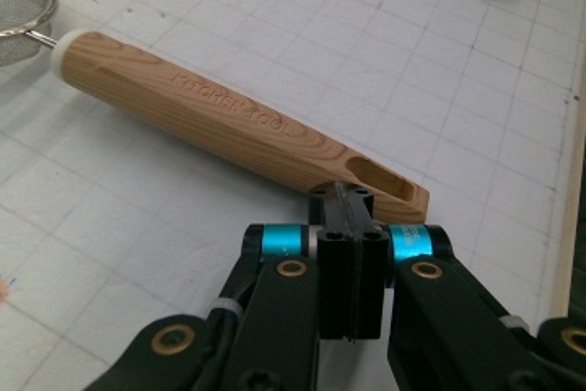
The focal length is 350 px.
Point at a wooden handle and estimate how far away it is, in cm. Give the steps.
Location: (189, 105)
Edges: (66, 50), (426, 214)
Size in pixels = sqrt((426 - 66)^2 + (214 - 50)^2) = 396 px
Actual size: about 11.6 cm
Distance = focal length * actual size / size in pixels = 350 * 11.6 / 396 = 10.3 cm
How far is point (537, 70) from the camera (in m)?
0.161
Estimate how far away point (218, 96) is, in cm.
10.9
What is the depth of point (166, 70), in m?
0.109
